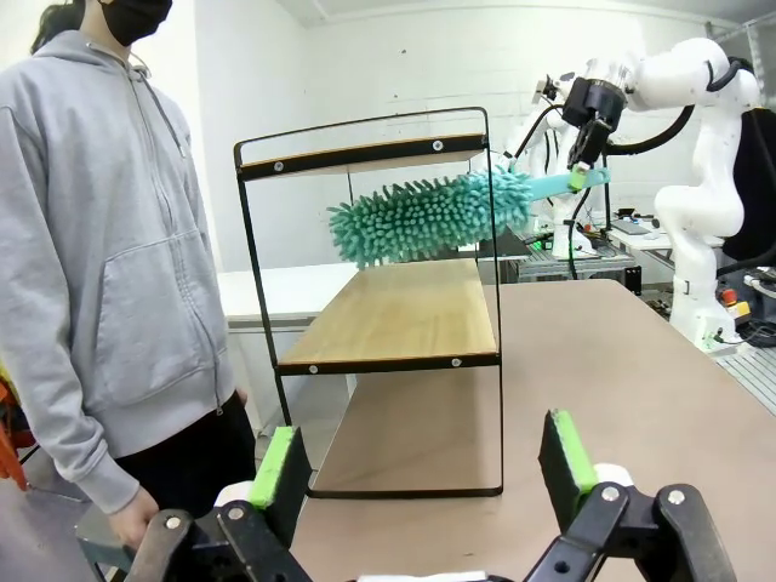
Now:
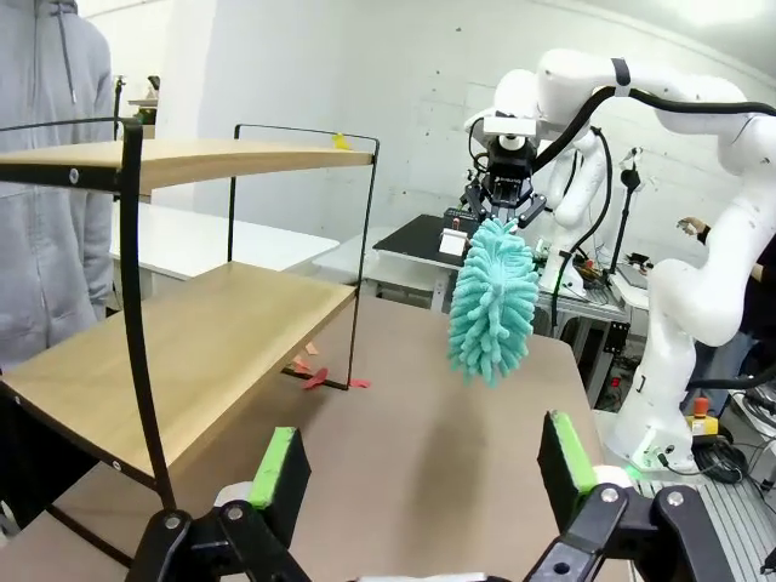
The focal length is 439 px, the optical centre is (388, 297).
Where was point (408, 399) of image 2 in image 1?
[529, 338]
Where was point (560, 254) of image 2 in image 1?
[564, 223]
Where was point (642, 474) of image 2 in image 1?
[707, 354]
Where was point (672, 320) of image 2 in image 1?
[690, 231]
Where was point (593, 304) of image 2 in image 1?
[605, 258]
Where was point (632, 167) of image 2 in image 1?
hidden
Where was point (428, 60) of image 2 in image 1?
[383, 87]
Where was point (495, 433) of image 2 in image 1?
[603, 340]
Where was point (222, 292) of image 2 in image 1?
[388, 280]
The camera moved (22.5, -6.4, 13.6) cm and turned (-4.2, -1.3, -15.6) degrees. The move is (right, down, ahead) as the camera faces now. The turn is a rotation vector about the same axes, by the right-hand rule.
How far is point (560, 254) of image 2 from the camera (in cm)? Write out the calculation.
In image 1: (564, 223)
Lens distortion: too large to triangulate
Depth ≈ 179.7 cm
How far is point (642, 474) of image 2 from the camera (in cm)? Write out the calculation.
In image 1: (707, 354)
Lens distortion: too large to triangulate
Depth ≈ 70.5 cm
